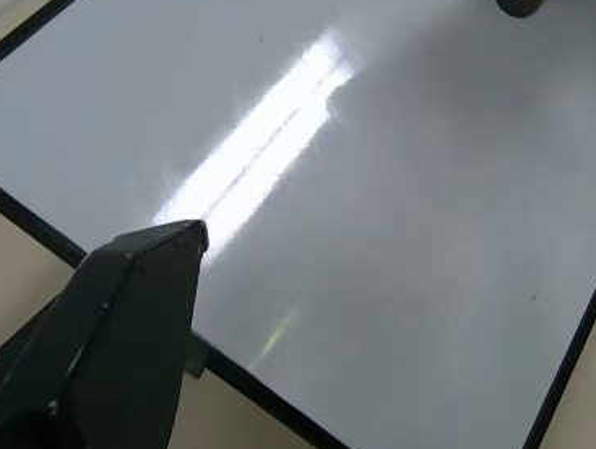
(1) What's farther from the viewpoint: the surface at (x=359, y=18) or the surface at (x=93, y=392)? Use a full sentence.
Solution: In terms of distance to the camera, between the surface at (x=359, y=18) and the surface at (x=93, y=392) the larger belongs to the surface at (x=359, y=18).
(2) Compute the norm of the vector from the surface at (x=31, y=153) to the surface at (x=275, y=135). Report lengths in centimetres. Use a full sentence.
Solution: The straight-line distance between the surface at (x=31, y=153) and the surface at (x=275, y=135) is 6.4cm.
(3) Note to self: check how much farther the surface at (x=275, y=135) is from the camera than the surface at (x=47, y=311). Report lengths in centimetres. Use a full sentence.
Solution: Seen from the camera, the surface at (x=275, y=135) lies further off than the surface at (x=47, y=311) by about 11.4cm.
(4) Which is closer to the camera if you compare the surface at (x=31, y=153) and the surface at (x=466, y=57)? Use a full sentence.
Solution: In the depth comparison of the surface at (x=31, y=153) and the surface at (x=466, y=57), the closer one is the surface at (x=31, y=153).
